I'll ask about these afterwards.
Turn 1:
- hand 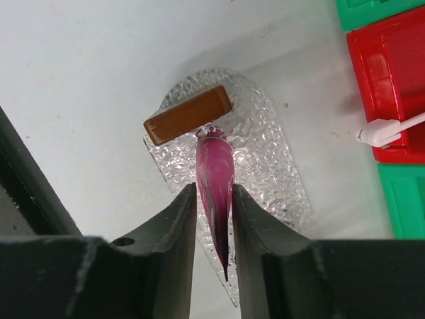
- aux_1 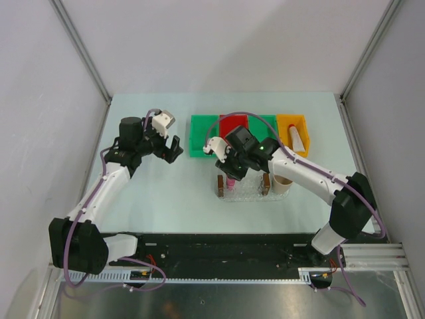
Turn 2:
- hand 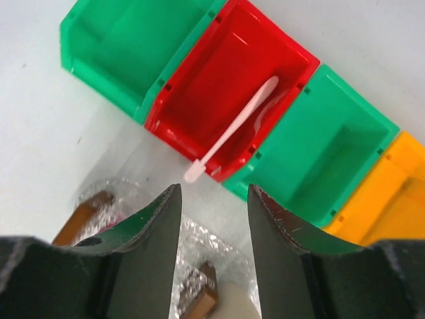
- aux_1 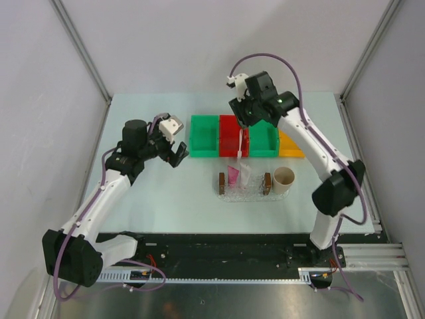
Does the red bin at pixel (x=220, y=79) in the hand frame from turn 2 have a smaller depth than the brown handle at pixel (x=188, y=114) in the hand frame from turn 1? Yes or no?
No.
